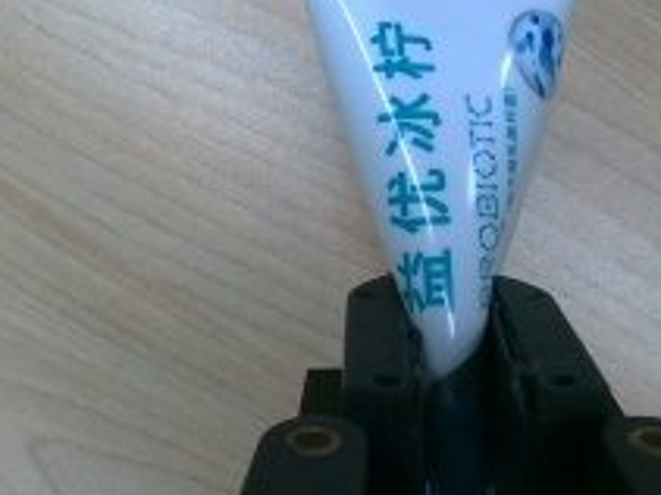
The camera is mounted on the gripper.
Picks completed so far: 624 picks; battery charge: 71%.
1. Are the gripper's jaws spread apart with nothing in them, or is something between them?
Something is between them: the narrow end of a white tube.
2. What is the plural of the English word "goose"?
Geese
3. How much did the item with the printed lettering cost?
I can't tell its price from the photo.
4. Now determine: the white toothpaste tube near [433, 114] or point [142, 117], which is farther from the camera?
Point [142, 117] is more distant.
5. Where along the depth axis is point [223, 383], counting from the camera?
14.4 centimeters, roughly.
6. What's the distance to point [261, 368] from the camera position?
14.4 centimeters from the camera.
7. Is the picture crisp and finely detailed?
No, it looks rather soft and grainy, with little fine detail.
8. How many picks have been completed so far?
624 picks
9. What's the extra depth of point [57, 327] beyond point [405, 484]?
Roughly 7.2 centimeters farther from the camera.
